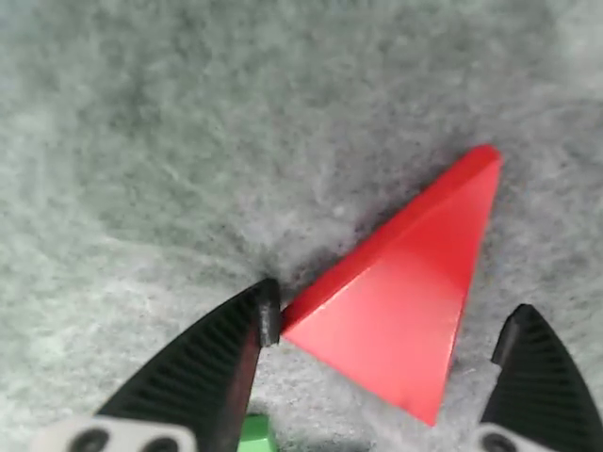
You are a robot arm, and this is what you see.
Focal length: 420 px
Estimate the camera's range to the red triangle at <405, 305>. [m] About 0.108 m
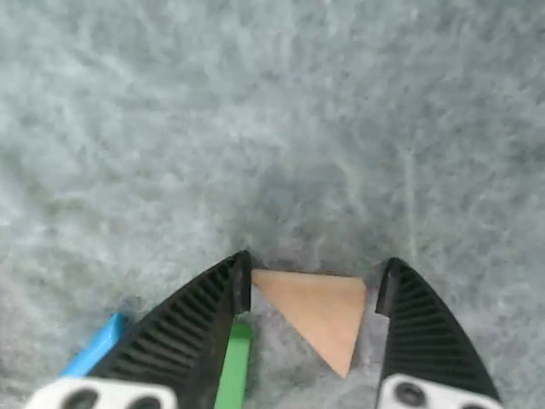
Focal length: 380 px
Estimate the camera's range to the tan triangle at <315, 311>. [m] About 0.118 m
